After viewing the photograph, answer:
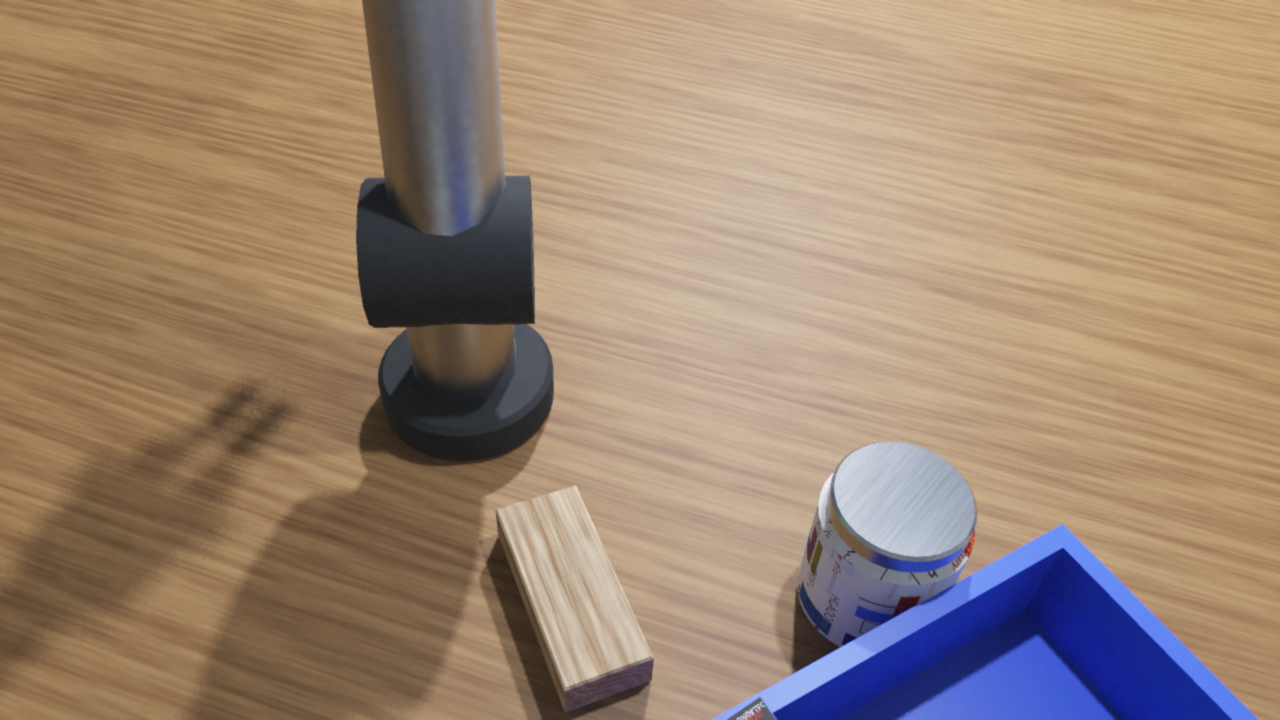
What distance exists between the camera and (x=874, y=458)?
0.596 metres

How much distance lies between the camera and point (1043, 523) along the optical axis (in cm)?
70.2

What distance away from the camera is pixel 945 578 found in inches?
22.31

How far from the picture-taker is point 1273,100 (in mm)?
1085

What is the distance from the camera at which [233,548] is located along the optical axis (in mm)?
663

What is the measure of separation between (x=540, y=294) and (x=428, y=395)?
161 millimetres

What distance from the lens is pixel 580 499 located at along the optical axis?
2.176 ft

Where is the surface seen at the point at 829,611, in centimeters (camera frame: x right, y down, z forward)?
(11.2, 14.9, 61.1)

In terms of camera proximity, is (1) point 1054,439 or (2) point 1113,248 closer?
(1) point 1054,439

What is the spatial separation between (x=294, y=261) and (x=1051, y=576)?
0.619m

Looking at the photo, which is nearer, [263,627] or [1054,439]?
[263,627]

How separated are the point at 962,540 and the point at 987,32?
2.591ft

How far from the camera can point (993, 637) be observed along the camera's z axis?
638 mm

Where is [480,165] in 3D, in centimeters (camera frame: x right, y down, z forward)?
(-9.2, -11.3, 59.6)

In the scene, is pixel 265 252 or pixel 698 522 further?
pixel 265 252

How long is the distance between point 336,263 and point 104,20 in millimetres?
495

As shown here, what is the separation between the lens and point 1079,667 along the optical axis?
0.624 meters
